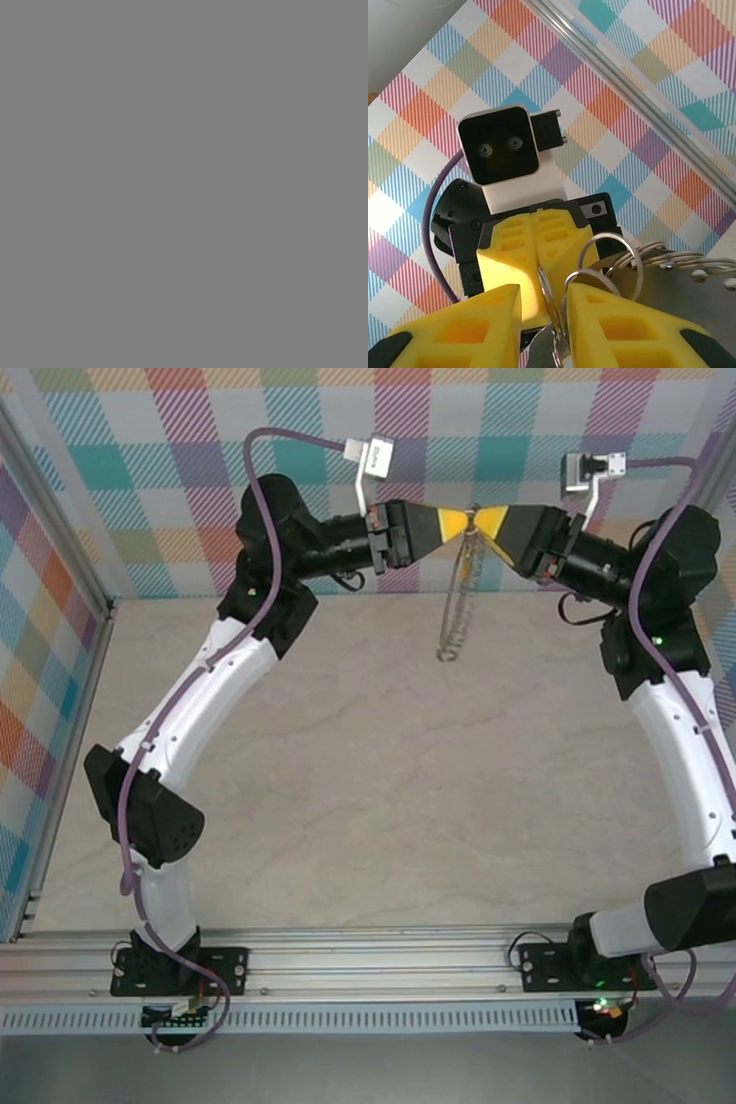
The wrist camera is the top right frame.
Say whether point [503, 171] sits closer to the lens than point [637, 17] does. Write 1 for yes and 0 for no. 1
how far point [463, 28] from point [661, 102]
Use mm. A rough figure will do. The distance is about 552 mm.
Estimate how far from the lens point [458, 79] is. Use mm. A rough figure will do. Its depth is about 770 mm.
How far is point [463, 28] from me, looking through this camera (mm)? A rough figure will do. The depth is 766 mm.
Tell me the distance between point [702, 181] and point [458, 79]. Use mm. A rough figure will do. It comes to 743 mm.
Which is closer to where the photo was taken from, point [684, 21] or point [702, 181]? It looks like point [684, 21] is nearer.
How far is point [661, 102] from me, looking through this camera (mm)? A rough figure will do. 802 mm from the camera.
